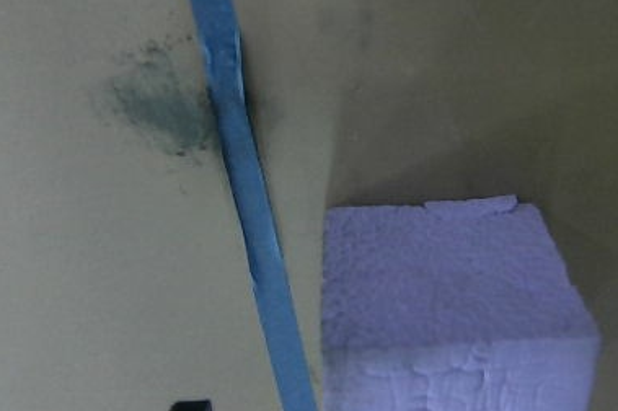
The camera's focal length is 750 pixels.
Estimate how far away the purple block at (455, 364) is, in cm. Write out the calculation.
Actual size ≈ 5.5 cm
Edges: (323, 364), (595, 364)
Size in the image = 595 − 323 = 272 px
Depth = focal length × actual size / size in the image = 750 × 5.5 / 272 = 15.2 cm
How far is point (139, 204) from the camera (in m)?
0.201
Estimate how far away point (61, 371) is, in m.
0.221
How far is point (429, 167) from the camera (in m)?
0.200
